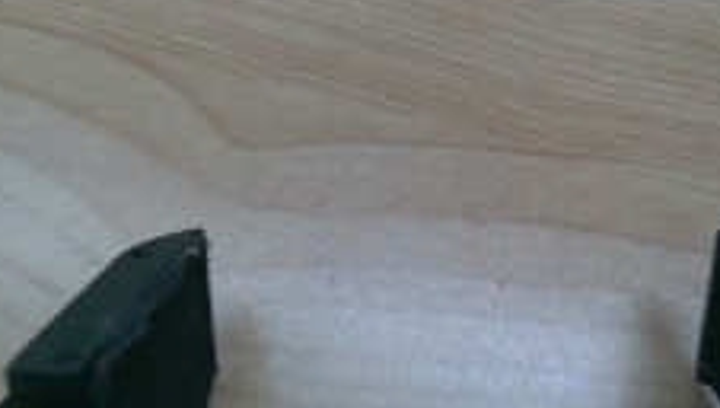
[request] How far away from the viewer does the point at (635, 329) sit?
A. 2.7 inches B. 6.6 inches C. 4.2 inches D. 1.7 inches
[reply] C
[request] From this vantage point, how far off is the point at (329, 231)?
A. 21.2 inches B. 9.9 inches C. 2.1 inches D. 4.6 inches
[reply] D
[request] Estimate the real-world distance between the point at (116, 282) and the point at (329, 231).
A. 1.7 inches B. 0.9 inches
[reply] A
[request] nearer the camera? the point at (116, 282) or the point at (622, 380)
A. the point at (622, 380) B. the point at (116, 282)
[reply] B
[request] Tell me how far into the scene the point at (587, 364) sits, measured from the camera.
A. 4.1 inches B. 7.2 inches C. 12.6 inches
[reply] A
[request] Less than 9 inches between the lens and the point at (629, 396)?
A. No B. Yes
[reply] B
